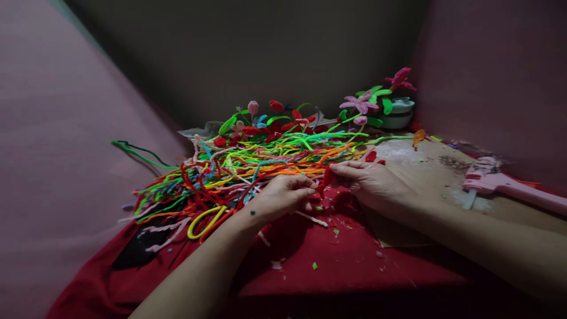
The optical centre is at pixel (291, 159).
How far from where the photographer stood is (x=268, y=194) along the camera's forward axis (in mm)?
186

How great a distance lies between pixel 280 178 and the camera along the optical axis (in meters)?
0.206

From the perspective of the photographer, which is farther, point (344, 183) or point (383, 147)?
point (383, 147)

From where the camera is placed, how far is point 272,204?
0.176m

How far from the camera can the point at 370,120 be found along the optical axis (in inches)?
15.70

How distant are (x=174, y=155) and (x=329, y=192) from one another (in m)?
0.490

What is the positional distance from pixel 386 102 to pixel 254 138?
0.384 m

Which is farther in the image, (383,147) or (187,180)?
(383,147)

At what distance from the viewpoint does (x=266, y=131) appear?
1.330ft

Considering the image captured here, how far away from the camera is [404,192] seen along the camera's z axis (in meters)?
0.169

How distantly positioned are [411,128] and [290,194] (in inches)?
17.55

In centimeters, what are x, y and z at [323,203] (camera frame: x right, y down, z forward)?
(6.2, 11.3, 27.1)

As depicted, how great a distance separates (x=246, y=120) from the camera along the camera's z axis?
1.545ft

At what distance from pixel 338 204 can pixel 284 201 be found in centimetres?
13.2

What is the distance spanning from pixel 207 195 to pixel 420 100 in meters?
0.629

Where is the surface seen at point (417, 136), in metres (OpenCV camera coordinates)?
(0.329, -0.077, 0.367)

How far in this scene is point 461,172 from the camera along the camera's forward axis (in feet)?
0.864

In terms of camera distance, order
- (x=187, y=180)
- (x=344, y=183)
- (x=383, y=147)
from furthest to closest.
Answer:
(x=383, y=147) > (x=187, y=180) > (x=344, y=183)

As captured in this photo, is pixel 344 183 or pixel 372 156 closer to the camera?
pixel 344 183

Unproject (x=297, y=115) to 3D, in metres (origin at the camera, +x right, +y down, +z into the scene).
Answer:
(0.020, -0.163, 0.398)

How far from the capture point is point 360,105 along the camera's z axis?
0.364 m

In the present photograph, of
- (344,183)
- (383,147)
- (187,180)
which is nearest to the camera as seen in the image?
(344,183)

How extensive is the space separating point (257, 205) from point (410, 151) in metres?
0.379
